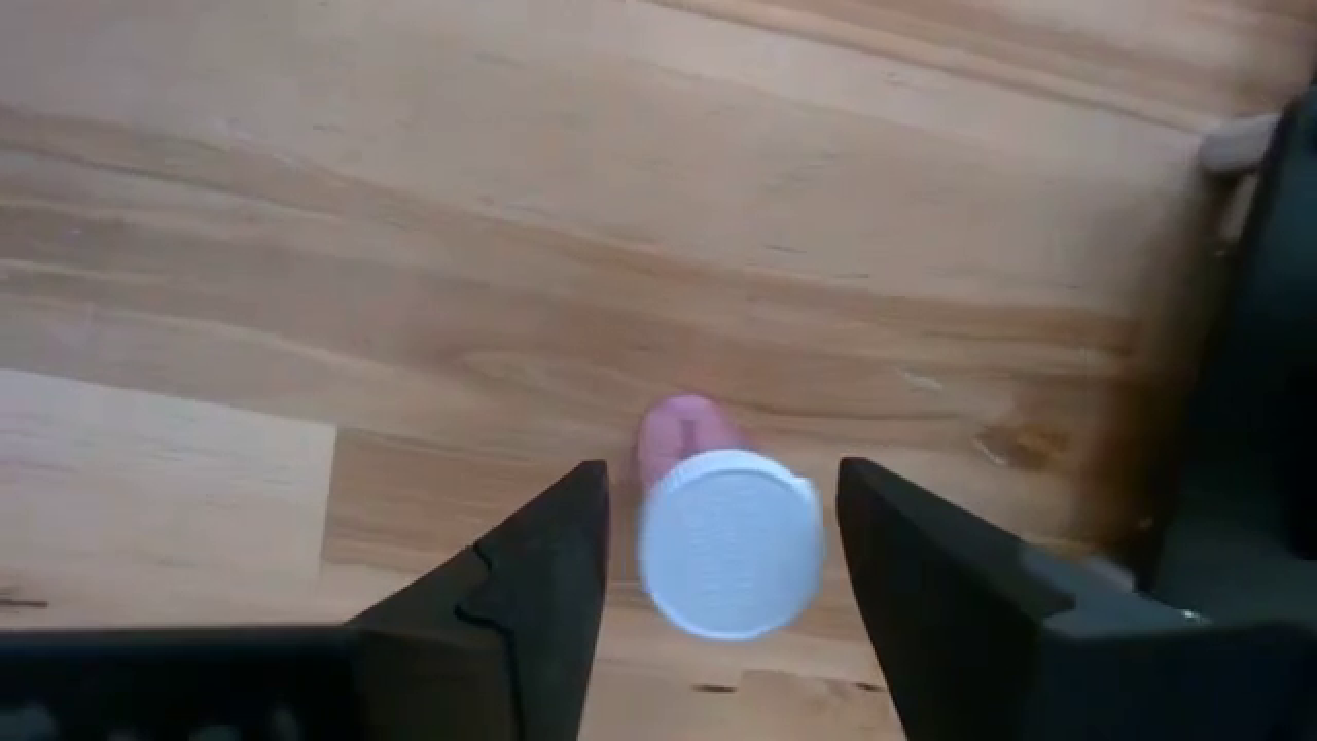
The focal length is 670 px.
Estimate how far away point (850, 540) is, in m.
0.100
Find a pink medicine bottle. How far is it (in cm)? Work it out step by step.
Location: (723, 540)
Opposite edges: (642, 520), (819, 516)
Size in pixels = √((819 - 642)² + (520 - 516)²) = 177 px
Real size ≈ 2.4 cm
Distance from the camera = focal length × real size / size in pixels = 670 × 2.4 / 177 = 9.1 cm
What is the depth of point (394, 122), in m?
0.137
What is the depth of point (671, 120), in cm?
14.2
